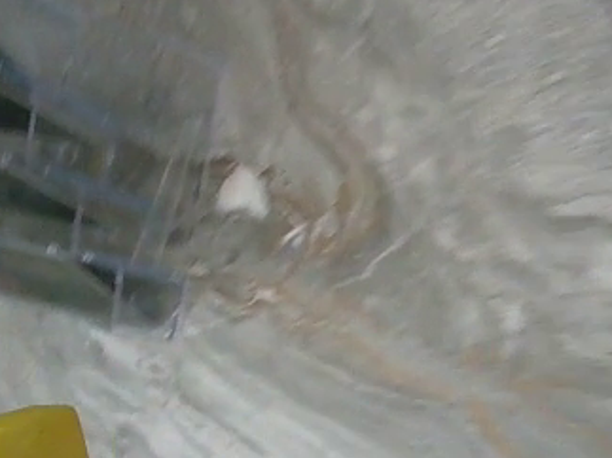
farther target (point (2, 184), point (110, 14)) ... point (110, 14)
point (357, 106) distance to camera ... 244 mm
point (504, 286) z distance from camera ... 215 mm
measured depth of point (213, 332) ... 269 mm
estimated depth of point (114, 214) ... 296 mm
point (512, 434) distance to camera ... 212 mm
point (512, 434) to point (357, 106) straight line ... 112 mm
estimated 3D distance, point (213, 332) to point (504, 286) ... 107 mm
